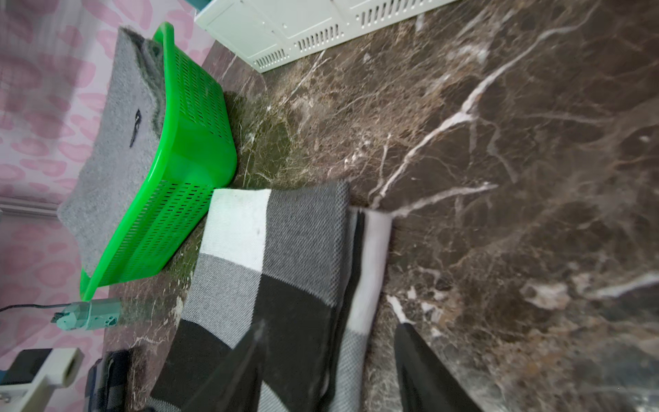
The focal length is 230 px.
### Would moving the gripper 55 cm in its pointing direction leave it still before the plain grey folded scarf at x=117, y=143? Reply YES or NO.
NO.

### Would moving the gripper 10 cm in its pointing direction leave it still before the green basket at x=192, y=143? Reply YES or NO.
YES.

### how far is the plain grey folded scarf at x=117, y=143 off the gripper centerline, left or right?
Left 0.320 m.

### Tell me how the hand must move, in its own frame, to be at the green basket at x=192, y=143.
Left 0.149 m, up 0.033 m, forward 0.191 m.

